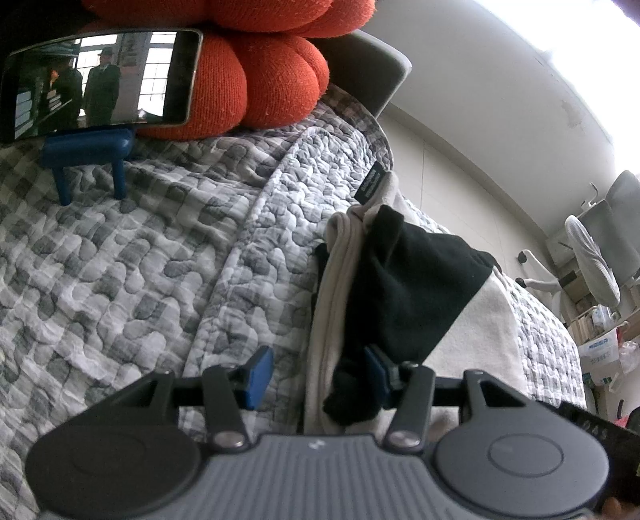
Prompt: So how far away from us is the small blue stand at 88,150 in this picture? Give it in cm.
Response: 14.7 centimeters.

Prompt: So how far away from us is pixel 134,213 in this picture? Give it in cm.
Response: 19.5 centimeters.

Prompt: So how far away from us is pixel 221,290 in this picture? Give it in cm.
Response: 18.6 centimeters.

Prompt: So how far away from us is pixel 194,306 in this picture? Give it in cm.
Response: 18.2 centimeters.

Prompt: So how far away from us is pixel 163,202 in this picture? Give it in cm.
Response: 20.6 centimeters.

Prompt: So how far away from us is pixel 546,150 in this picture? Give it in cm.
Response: 147.3 centimeters.

